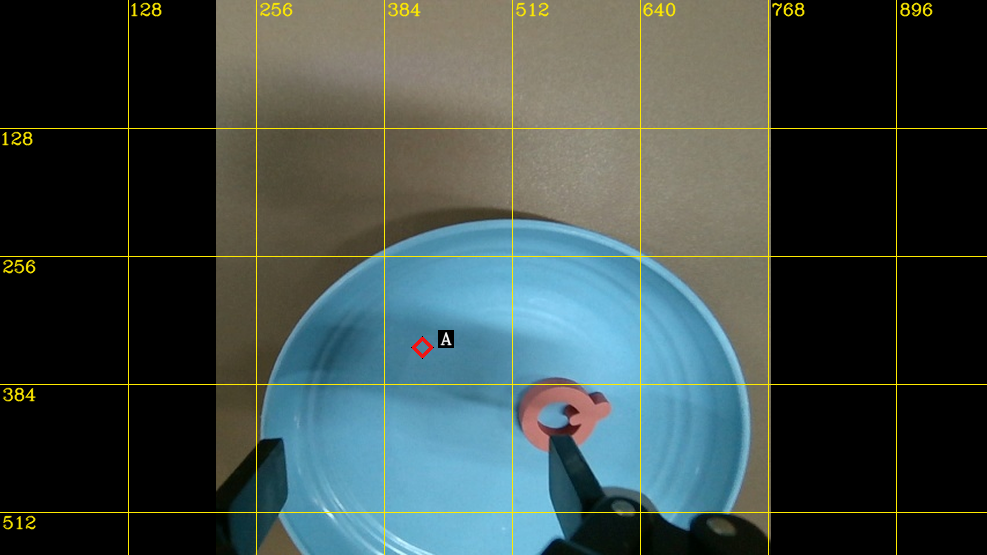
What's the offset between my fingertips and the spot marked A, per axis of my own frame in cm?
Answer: Shift 0.0 centimeters right, 2.8 centimeters up and 2.9 centimeters forward.
